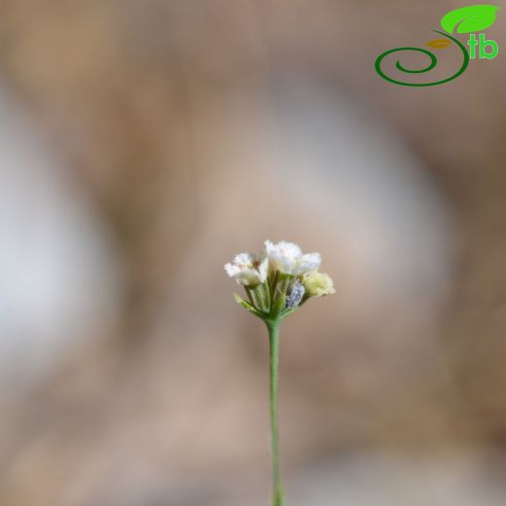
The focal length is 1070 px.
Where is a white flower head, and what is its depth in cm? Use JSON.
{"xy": [291, 258], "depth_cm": 13.9}
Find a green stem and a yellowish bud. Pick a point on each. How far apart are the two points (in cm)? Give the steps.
Green stem: at (274, 414), depth ≈ 12.9 cm
Yellowish bud: at (318, 284), depth ≈ 14.2 cm
Offset in the image plane ≈ 1.6 cm
Depth offset = 14.2 - 12.9 = 1.3 cm
Total distance = √(offset in the image plane² + depth offset²) = √(1.6² + 1.3²) = 2.1 cm
